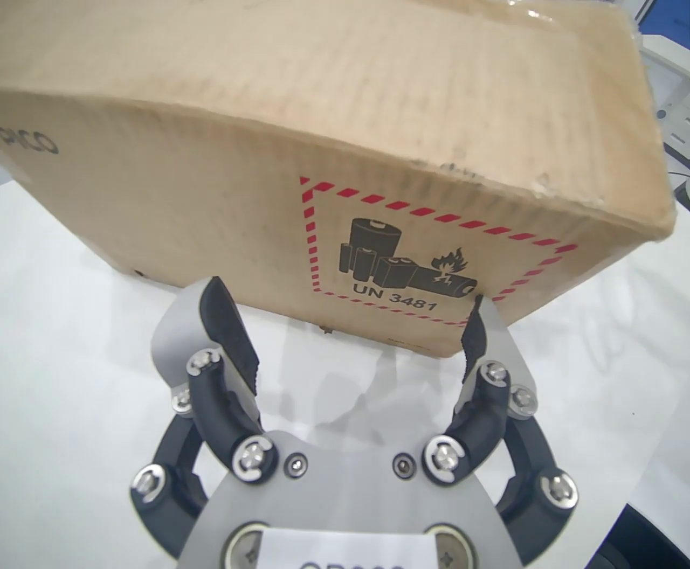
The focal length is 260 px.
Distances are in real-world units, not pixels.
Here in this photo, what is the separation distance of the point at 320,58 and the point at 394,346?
185 mm

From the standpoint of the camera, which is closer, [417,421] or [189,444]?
[189,444]

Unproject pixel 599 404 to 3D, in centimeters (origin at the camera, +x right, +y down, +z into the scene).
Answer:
(21.6, 10.5, 20.7)

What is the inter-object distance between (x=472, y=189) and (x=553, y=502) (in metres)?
0.086

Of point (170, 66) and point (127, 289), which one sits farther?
point (127, 289)

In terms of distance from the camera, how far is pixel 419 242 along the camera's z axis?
0.095m

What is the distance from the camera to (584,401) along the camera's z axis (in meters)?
0.208

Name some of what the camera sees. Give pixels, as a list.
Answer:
- battery warning label [399, 264]

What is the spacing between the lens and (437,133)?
0.076 metres

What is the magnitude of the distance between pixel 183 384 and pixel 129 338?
0.173m

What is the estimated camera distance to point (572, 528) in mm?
166

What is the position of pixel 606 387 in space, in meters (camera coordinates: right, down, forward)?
(0.229, 0.093, 0.214)

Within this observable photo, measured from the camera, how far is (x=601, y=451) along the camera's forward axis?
191 mm

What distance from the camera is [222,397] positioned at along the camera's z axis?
2.82 inches

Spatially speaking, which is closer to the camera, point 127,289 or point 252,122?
point 252,122

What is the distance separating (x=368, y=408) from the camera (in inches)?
7.52

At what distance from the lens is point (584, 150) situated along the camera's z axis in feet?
0.268

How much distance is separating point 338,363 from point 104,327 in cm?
19.5
